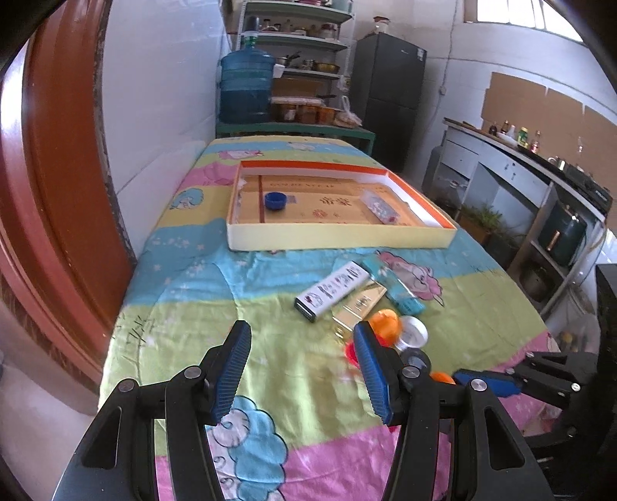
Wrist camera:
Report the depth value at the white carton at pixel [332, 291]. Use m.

The depth is 0.205 meters.

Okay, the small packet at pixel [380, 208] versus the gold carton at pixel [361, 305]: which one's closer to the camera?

The gold carton, I think.

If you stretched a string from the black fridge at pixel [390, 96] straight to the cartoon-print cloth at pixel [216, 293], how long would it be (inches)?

The distance is about 92.8 inches.

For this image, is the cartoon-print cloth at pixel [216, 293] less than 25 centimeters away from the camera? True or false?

True

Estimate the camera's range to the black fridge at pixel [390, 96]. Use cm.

170.9 centimeters, roughly.

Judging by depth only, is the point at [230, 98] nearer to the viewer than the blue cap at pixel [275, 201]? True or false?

False

